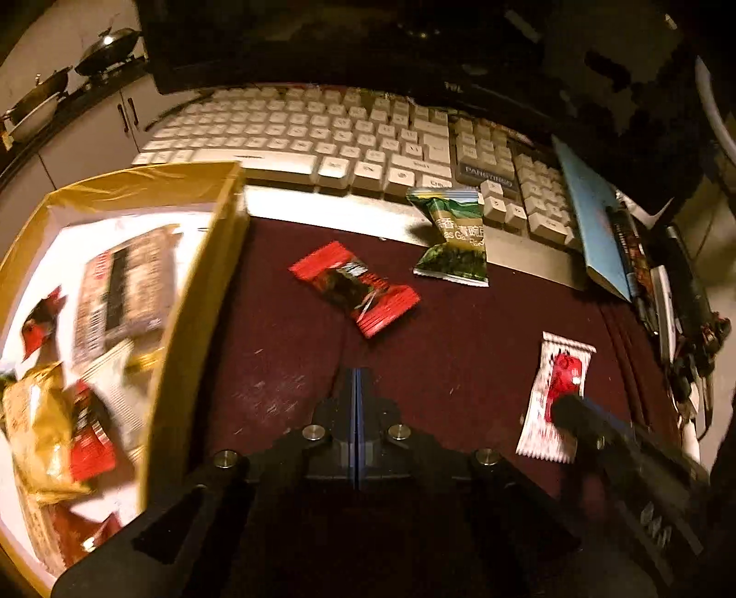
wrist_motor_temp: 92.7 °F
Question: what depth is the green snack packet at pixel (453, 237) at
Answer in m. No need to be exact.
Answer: Approx. 0.15 m.

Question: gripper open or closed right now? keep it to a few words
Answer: looks closed

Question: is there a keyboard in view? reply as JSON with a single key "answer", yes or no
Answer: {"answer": "yes"}

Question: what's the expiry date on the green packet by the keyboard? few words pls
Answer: can't tell from the photo

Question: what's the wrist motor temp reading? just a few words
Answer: 92.7 °F

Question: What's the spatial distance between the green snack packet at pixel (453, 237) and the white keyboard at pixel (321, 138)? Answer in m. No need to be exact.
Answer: Approx. 0.13 m.

